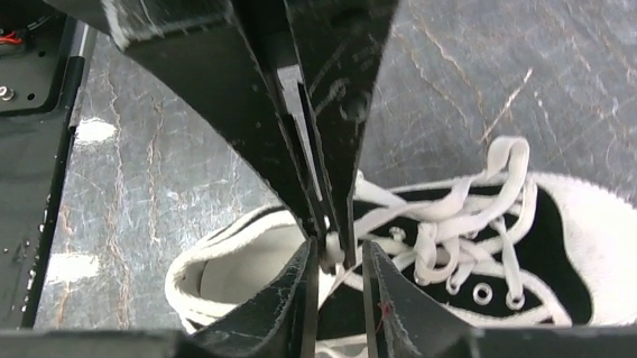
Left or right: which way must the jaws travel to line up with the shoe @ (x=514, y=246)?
right
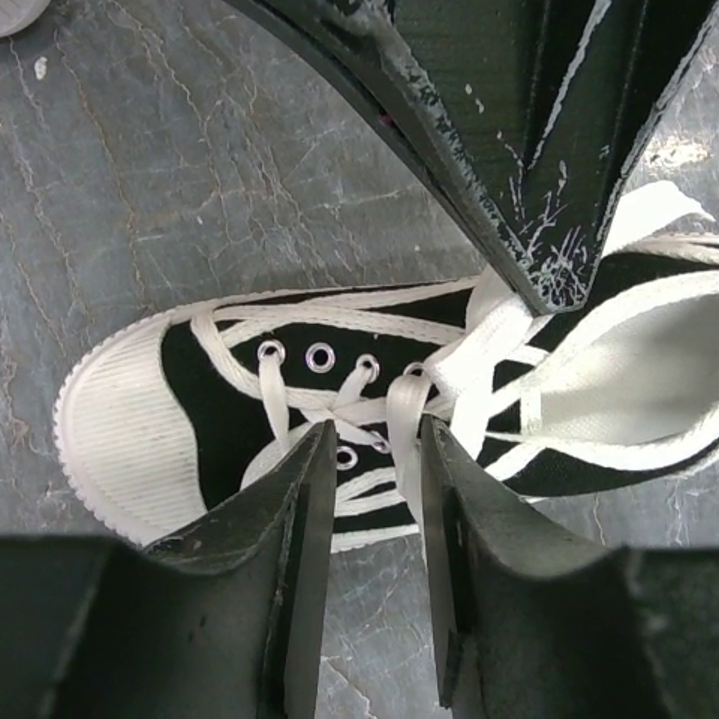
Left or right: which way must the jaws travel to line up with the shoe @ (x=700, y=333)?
right
